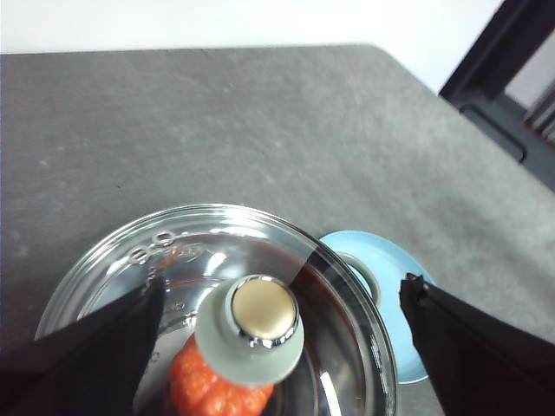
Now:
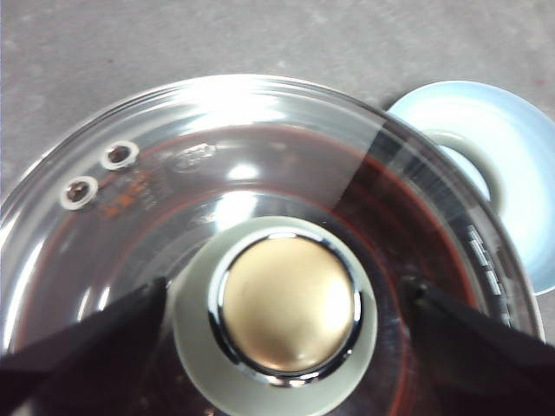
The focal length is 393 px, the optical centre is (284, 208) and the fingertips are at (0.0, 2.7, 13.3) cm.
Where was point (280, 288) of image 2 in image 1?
[262, 300]
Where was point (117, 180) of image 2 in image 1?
[161, 251]
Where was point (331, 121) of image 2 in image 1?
[285, 241]
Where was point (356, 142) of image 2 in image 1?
[299, 256]
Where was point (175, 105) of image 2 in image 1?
[196, 216]
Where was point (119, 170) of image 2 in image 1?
[163, 245]
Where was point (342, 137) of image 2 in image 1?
[291, 251]
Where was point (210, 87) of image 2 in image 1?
[216, 210]
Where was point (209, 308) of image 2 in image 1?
[225, 306]
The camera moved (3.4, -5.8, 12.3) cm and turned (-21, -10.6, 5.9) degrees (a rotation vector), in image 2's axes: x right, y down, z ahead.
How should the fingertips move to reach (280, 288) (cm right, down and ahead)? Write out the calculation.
In image 1: (262, 300)
Lens distortion: small
Without the rotation = (262, 300) rotated by (21, 10.6, -5.9) degrees = (338, 152)
Disparity in y = 152 - 288 = -136 px
Pixels from centre = 152 - 208 = -56 px
Depth = (focal length * move down - pixels from centre * move ahead) / disparity = (393 * (-5.8) - (-56) * 12.3) / (-136) = (-2279.4 - (-688.8)) / (-136) = -1590.6 / (-136) = 11.7 cm
Right of the camera = (x - centre x) * depth / focal length = (280 - 284) * 11.7 / 393 = -0.1 cm
Down from the camera = (y - centre y) * depth / focal length = (288 - 208) * 11.7 / 393 = 2.4 cm
From the fingertips = (right, down, depth) - fingertips = (-0.1, 2.4, 11.7) - (0.0, 2.7, 13.3) = (-0.1, -0.3, -1.6) cm
Between the fingers? yes
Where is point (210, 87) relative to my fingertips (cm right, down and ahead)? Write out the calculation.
In image 1: (216, 210)
Lens distortion: small
Without the rotation = (216, 210) rotated by (21, 10.6, -5.9) degrees = (281, 64)
Disparity in x = 281 - 210 = 71 px
Pixels from centre = 281 - 284 = -3 px
Depth = (focal length * move right - pixels from centre * move ahead) / disparity = (393 * 3.4 - (-3) * 12.3) / 71 = (1336.2 - (-36.9)) / 71 = 1373.1 / 71 = 19.3 cm
Right of the camera = (x - centre x) * depth / focal length = (210 - 284) * 19.3 / 393 = -3.6 cm
Down from the camera = (y - centre y) * depth / focal length = (87 - 208) * 19.3 / 393 = -5.9 cm
From the fingertips = (right, down, depth) - fingertips = (-3.6, -5.9, 19.3) - (0.0, 2.7, 13.3) = (-3.6, -8.6, 6.0) cm
Between the fingers? no
